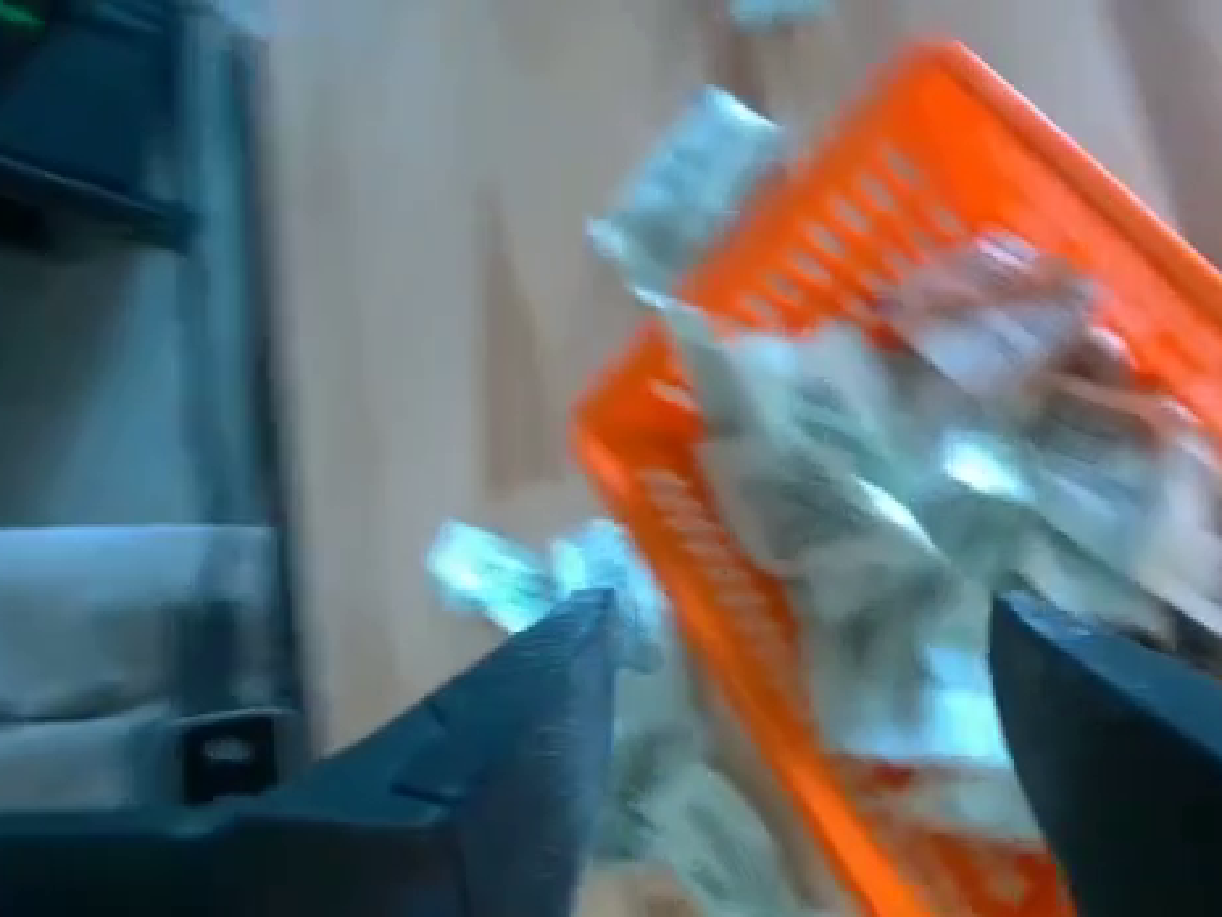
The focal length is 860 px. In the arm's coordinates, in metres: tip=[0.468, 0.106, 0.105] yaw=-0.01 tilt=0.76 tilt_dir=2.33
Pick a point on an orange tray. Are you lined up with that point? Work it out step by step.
Orange tray: pixel (944, 162)
Spot straight below the gripper: (1033, 622)
Error right in the picture ≈ -0.005 m
Error up in the picture ≈ 0.098 m
Picture right, in the arm's axes = (cos(yaw), sin(yaw)) = (cos(-0.01), sin(-0.01)) = (1.000, -0.010)
Picture up, in the arm's axes = (-sin(yaw), cos(yaw)) = (0.010, 1.000)
Move = error right × picture right + error up × picture up = -0.005 × (1.000, -0.010) + 0.098 × (0.010, 1.000) = (-0.004, 0.098) m
Goal = tip + move = (0.468, 0.106) + (-0.004, 0.098) = (0.464, 0.204) m
Length of the move = √((-0.004)² + 0.098²) = 0.098 m
Lined up (within 0.02 m)? 0.098 ≥ 0.02, so no
